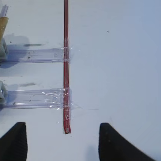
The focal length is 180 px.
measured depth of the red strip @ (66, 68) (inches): 14.6
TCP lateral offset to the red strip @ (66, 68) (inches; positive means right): +0.3
